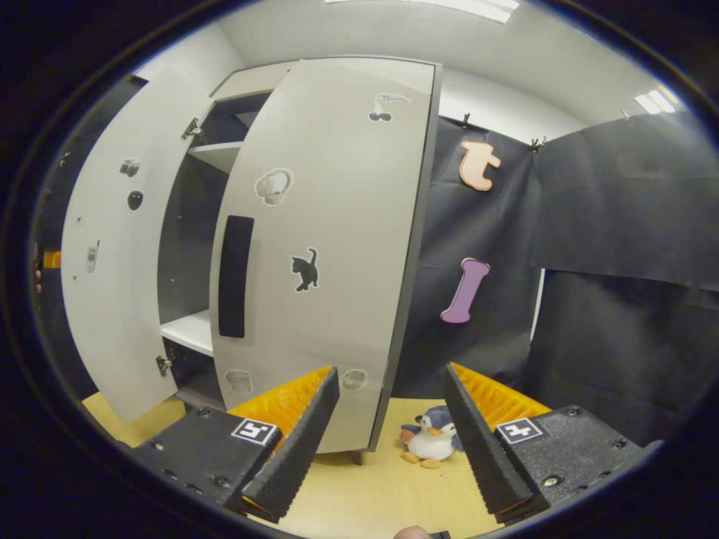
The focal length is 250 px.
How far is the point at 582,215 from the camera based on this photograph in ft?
1.822

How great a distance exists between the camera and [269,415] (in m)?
0.084

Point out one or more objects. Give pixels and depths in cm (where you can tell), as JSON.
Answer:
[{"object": "toy penguin", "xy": [431, 442], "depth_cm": 43.6}, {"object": "white shelf", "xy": [189, 330], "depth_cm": 43.2}, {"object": "dark handle", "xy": [234, 275]}, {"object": "black cat", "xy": [305, 269], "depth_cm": 31.4}]

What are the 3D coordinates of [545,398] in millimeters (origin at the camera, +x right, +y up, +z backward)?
(707, -579, -581)

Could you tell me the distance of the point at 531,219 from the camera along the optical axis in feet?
2.783

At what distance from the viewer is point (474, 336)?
0.898m

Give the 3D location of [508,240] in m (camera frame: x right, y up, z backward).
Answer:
(0.639, 0.146, -0.879)

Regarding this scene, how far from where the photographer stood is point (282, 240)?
0.302 m

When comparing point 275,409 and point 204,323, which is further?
point 204,323

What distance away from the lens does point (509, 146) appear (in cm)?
84.3

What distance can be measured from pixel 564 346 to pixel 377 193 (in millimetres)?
875

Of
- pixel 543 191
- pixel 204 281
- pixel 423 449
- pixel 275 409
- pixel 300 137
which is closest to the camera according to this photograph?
pixel 275 409

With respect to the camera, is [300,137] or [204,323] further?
[204,323]

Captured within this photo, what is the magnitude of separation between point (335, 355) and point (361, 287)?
126 mm

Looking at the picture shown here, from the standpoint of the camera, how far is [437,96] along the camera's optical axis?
1.039 ft

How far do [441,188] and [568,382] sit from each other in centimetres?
99.1

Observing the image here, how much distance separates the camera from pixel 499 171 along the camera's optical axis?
0.853 metres

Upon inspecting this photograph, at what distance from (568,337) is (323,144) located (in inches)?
38.11
